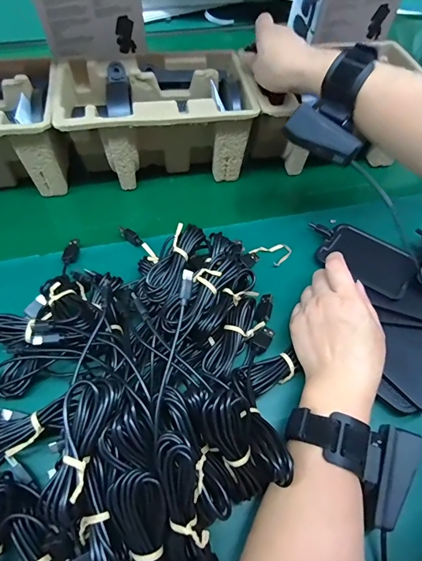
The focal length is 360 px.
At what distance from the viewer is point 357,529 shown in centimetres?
23.4

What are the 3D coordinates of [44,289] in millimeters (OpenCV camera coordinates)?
(-164, 9, 350)

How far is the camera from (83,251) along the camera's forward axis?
0.400 metres

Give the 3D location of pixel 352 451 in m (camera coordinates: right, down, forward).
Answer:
(0.098, 0.118, 0.248)

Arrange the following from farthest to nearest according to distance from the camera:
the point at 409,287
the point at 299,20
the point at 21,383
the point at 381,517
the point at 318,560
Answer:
1. the point at 299,20
2. the point at 409,287
3. the point at 21,383
4. the point at 381,517
5. the point at 318,560

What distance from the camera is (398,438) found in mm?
272

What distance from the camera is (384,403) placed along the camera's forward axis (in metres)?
0.320

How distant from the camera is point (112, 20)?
0.536 meters

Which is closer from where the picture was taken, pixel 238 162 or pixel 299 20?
pixel 238 162

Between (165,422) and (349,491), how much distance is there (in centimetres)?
13.3

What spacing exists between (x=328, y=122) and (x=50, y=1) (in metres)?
0.439

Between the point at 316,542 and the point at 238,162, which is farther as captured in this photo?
the point at 238,162

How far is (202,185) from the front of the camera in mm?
487

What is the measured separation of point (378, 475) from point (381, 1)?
716 mm

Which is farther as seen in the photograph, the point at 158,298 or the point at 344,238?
the point at 344,238

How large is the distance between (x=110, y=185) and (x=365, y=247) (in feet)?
1.081

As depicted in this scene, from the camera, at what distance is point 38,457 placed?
299mm

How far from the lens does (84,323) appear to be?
0.306m

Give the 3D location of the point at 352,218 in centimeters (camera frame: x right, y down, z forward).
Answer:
(17.5, -7.7, 44.2)

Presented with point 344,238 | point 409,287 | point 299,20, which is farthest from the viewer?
point 299,20

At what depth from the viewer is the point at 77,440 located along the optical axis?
238 millimetres

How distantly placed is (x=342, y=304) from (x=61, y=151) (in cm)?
35.5

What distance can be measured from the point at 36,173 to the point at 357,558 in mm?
468
